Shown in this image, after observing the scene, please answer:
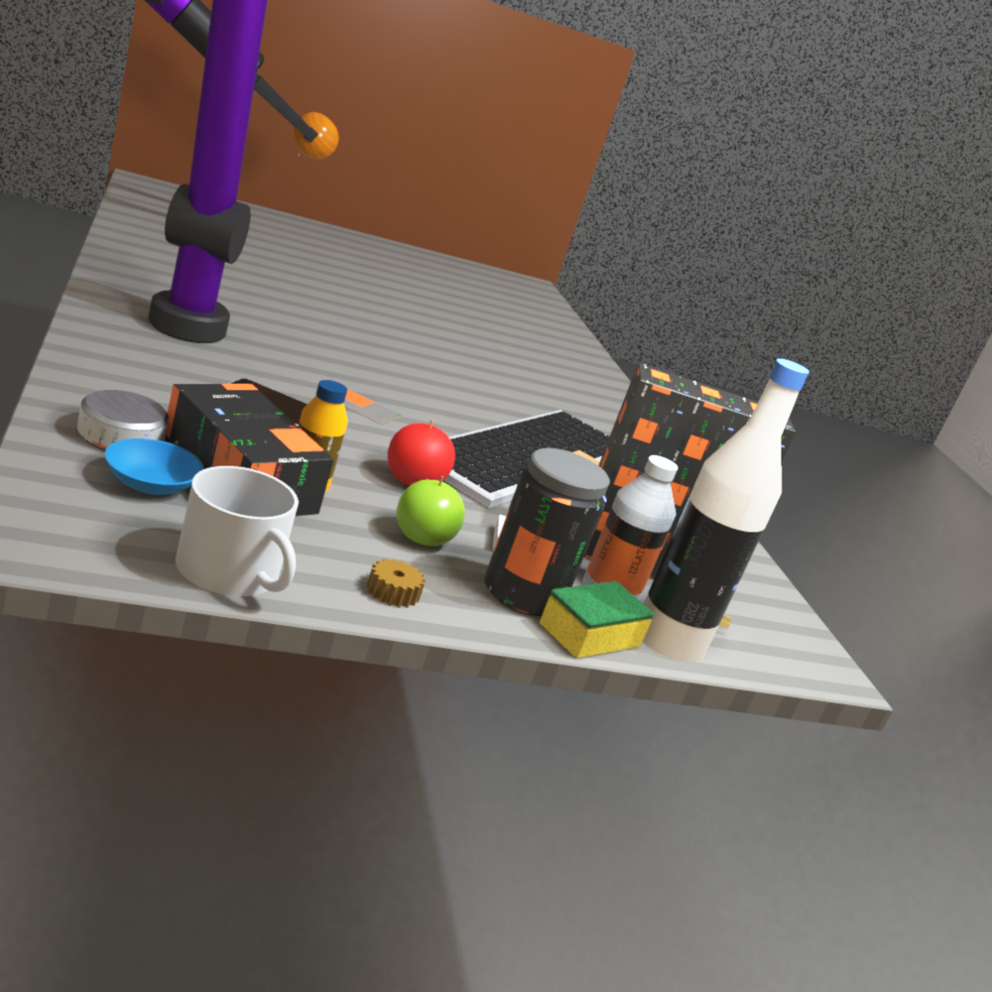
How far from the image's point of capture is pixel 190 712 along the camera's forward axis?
1865 mm

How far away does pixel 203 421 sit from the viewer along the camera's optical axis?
1088 mm

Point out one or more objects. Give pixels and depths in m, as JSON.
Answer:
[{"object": "mug", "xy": [236, 540], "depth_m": 0.916}, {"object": "bowl", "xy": [153, 465], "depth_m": 1.087}]

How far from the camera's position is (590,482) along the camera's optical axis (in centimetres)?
102.0

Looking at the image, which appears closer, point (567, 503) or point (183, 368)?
point (567, 503)

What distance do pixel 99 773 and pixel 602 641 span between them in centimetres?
99.6

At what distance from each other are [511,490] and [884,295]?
381.4 centimetres

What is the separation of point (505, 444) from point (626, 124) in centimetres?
314.5

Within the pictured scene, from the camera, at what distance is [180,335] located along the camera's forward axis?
55.35 inches

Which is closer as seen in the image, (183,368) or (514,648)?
(514,648)

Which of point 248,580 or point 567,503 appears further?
point 567,503

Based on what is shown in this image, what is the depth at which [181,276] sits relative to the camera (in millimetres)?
1399

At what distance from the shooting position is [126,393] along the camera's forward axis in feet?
3.750

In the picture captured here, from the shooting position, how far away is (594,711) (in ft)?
7.361

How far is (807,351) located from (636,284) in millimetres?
829

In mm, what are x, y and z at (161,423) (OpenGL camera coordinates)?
(-336, 73, -1111)

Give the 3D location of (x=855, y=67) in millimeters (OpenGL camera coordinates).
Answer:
(1363, 1622, -4199)

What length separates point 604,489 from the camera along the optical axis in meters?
1.028
